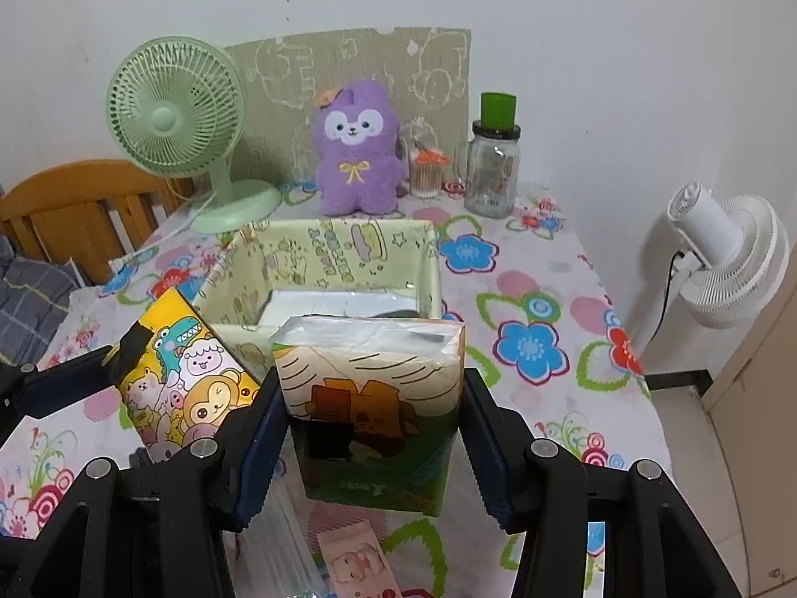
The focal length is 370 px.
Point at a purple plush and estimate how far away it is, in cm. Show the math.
Position in the image: (361, 169)
Endpoints: (316, 150), (395, 146)
Size in pixels = √((395 − 316)² + (150 − 146)²) = 79 px
Actual size ≈ 12.2 cm
Distance from the camera = focal length × actual size ÷ size in pixels = 370 × 12.2 ÷ 79 = 57.1 cm
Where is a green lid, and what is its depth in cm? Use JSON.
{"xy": [497, 107], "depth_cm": 44.8}
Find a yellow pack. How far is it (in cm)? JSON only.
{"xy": [187, 381], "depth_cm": 11.7}
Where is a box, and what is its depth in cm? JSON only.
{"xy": [353, 257], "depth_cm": 37.8}
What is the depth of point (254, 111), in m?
0.609
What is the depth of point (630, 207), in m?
0.627
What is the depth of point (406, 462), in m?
0.102
